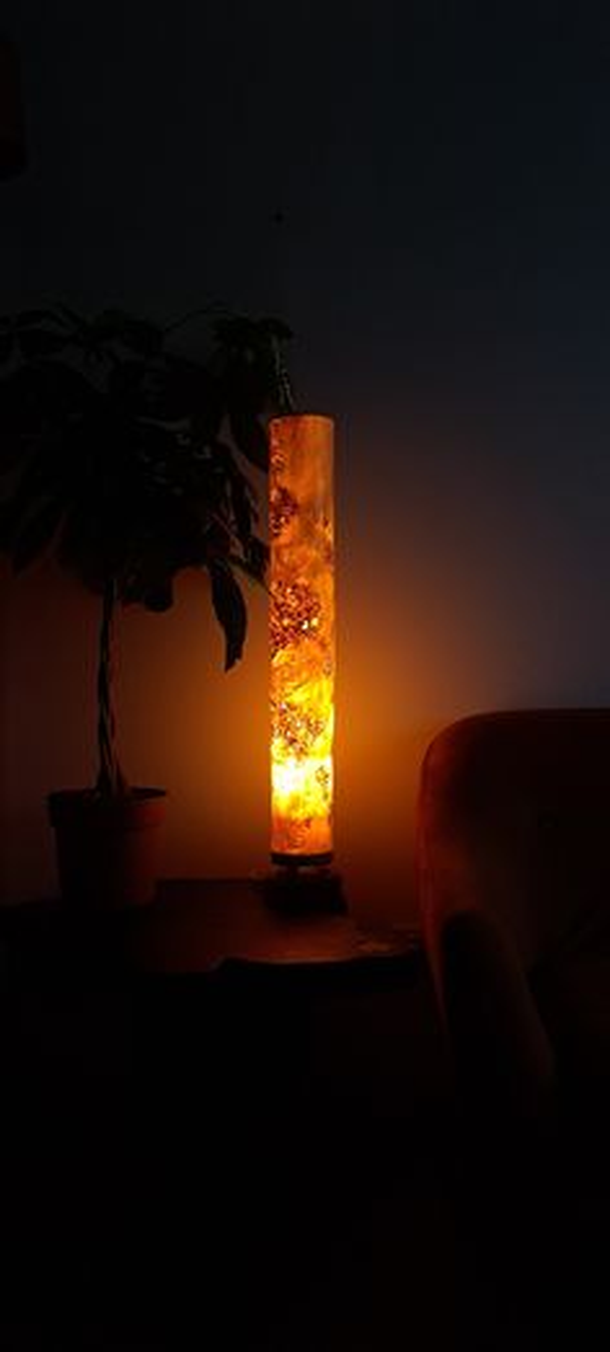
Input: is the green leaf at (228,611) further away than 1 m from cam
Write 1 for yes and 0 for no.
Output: 1
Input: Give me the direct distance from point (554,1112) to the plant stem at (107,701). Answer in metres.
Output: 0.72
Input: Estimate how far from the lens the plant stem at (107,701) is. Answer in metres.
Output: 1.59
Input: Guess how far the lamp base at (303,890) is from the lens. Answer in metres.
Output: 1.55
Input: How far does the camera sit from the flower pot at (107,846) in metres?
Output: 1.52
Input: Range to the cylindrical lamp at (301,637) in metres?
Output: 1.56
